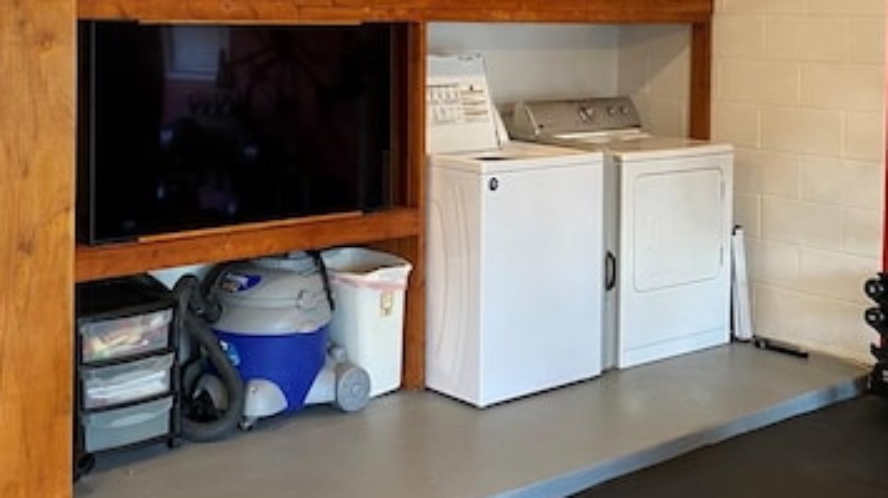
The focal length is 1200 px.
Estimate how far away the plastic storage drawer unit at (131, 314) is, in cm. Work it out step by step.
Endpoints: (75, 318), (175, 318)
Actual size ≈ 32.1 cm
Size in the image = 175 − 75 = 100 px
Distance = focal length × actual size ÷ size in the image = 1200 × 32.1 ÷ 100 = 385.2 cm
